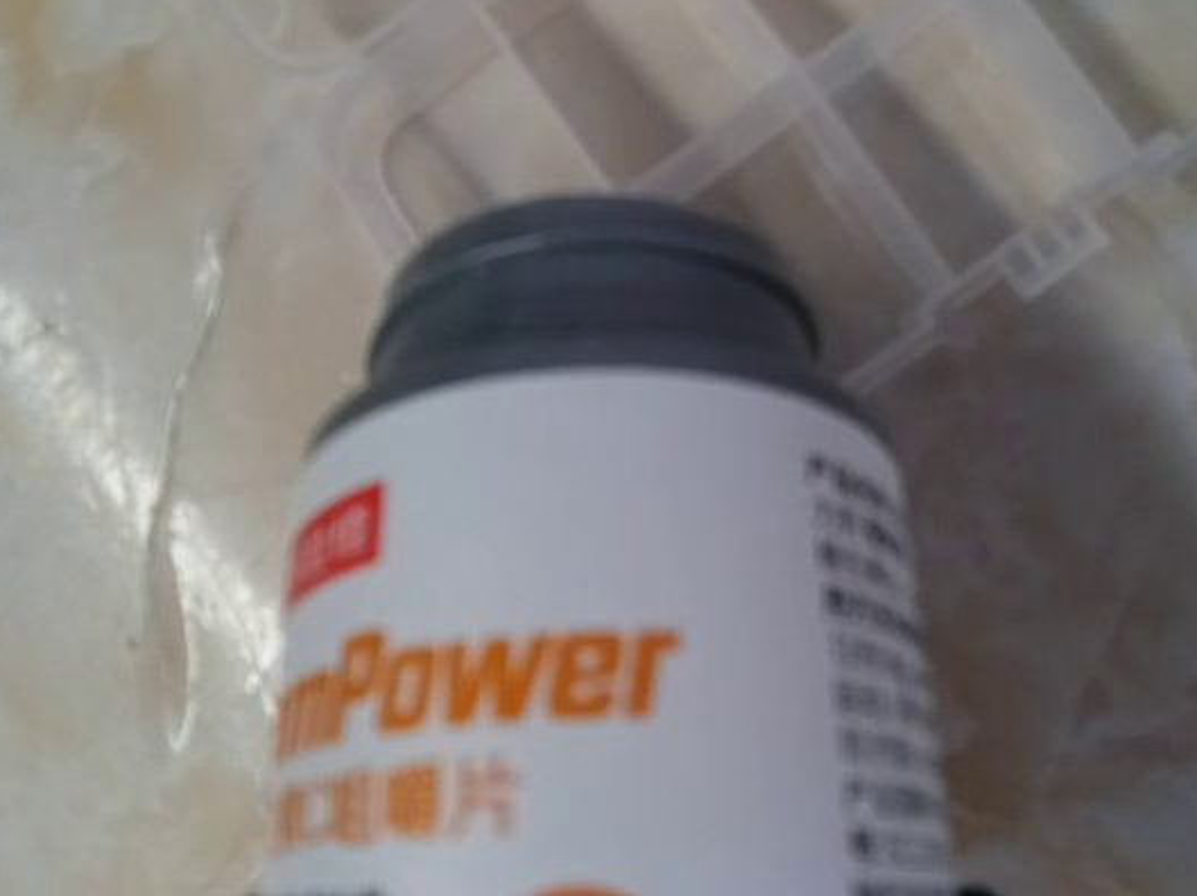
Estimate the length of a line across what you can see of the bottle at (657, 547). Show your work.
Actual size ≈ 4.6 cm
Opposite edges: (293, 547), (908, 547)
Apparent size = 908 - 293 = 615 px
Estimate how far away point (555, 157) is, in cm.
14.9
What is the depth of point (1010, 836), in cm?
13.4
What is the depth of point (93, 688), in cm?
15.5
